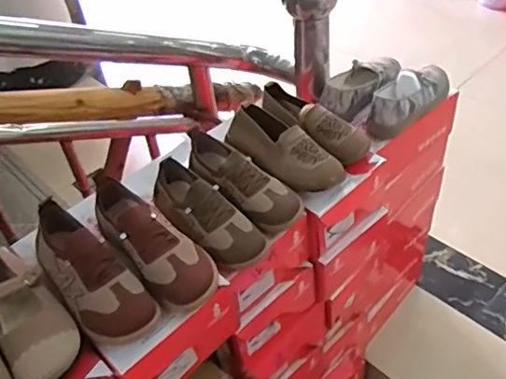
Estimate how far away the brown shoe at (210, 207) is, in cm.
80.3
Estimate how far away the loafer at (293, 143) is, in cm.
89.4
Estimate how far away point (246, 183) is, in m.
0.808
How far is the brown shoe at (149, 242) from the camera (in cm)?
72.7
